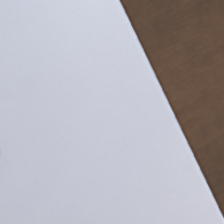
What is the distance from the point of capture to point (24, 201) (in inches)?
10.55

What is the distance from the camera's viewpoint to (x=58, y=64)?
0.845 ft

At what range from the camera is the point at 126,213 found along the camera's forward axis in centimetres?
28.9

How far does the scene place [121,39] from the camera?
10.45 inches

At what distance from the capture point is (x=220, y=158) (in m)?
1.240

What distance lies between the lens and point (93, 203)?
0.923 ft

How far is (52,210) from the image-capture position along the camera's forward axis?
27.4cm
